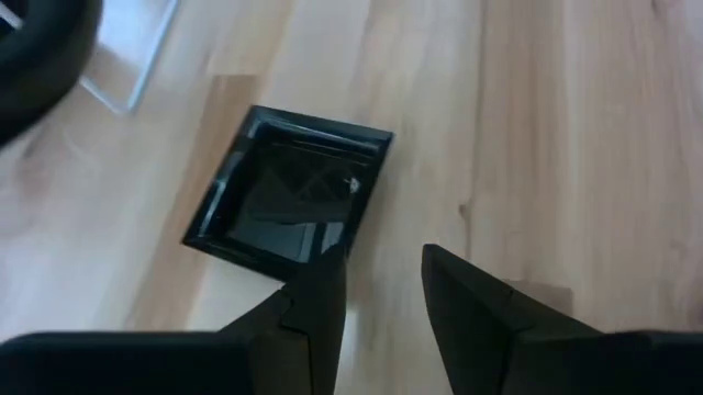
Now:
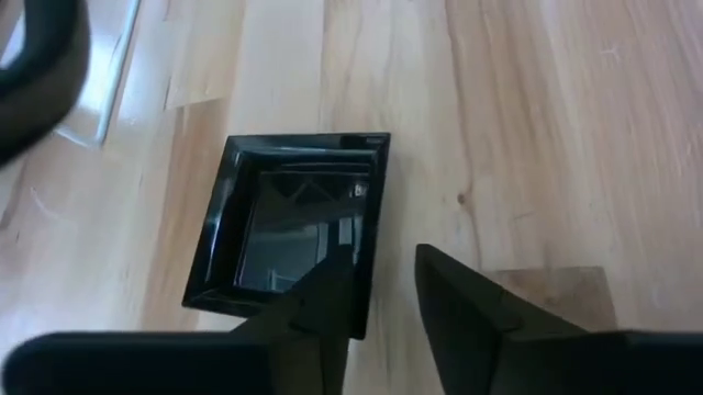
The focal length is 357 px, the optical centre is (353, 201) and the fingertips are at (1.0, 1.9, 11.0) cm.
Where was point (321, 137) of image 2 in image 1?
[335, 124]
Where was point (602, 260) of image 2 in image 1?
[572, 283]
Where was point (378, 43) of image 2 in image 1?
[414, 51]
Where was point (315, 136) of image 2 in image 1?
[331, 122]
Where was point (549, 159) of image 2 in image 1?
[546, 189]
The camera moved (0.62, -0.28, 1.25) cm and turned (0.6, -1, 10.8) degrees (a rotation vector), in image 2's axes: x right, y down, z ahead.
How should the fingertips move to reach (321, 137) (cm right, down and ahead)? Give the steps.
Same point in image 1: (335, 124)
Lens distortion: small
Without the rotation = (335, 124) rotated by (-0.6, 1, -10.8) degrees = (328, 132)
Shift in x = 328 - 321 = 7 px, too small to triangulate
Depth by eye: about 12.2 cm
Right of the camera = (x - centre x) * depth / focal length = (321 - 353) * 12.2 / 357 = -1.1 cm
Down from the camera = (y - centre y) * depth / focal length = (137 - 201) * 12.2 / 357 = -2.2 cm
Offset = (right, down, depth) - fingertips = (-1.1, -2.2, 12.2) - (1.0, 1.9, 11.0) = (-2.1, -4.1, 1.2) cm
Between the fingers? no
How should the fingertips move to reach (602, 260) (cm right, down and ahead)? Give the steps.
Same point in image 1: (572, 283)
Lens distortion: small
Without the rotation = (572, 283) rotated by (-0.6, 1, -10.8) degrees = (593, 244)
Shift in y = 244 - 260 = -16 px
Pixels from centre = 244 - 201 = 43 px
Depth = (focal length * move down - pixels from centre * move ahead) / shift = (357 * (-0.28) - 43 * 1.25) / (-16) = (-99.96 - 53.75) / (-16) = -153.71 / (-16) = 9.6 cm
Right of the camera = (x - centre x) * depth / focal length = (602 - 353) * 9.6 / 357 = 6.7 cm
Down from the camera = (y - centre y) * depth / focal length = (260 - 201) * 9.6 / 357 = 1.6 cm
Offset = (right, down, depth) - fingertips = (6.7, 1.6, 9.6) - (1.0, 1.9, 11.0) = (5.7, -0.3, -1.4) cm
Between the fingers? no
